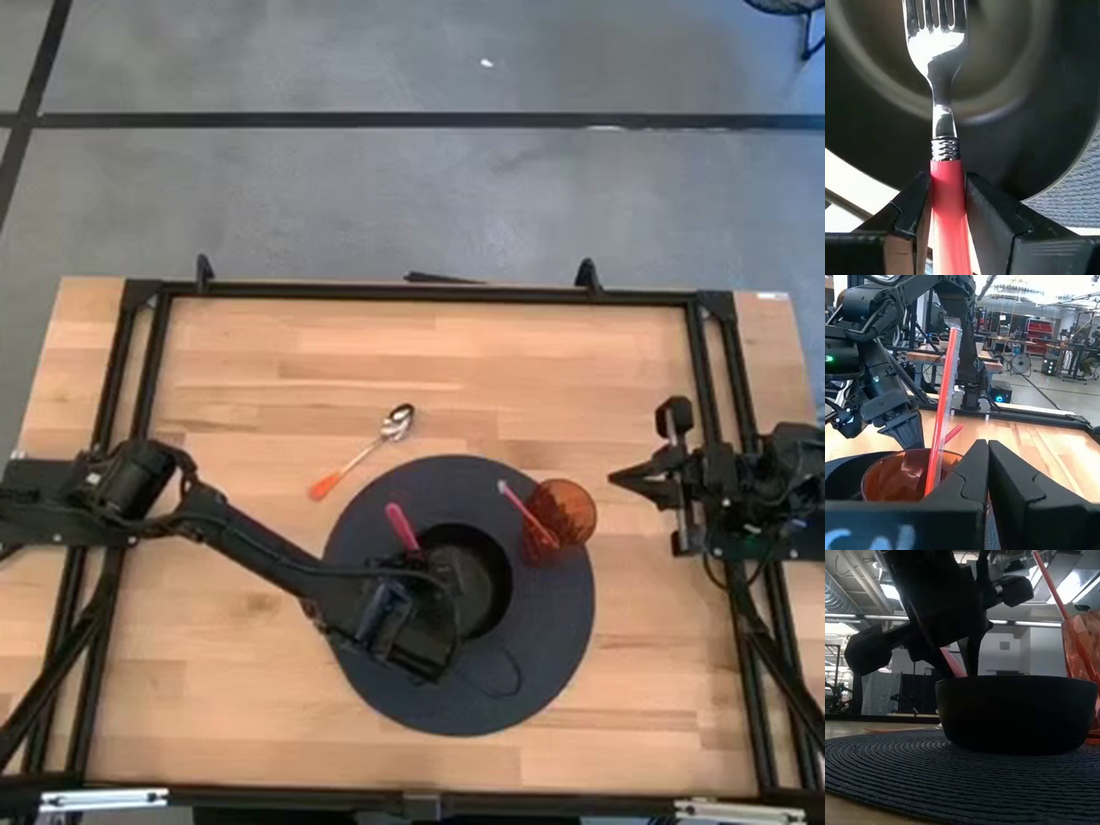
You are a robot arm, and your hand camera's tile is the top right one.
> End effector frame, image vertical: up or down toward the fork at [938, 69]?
up
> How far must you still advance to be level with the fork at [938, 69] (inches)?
~0.4 inches
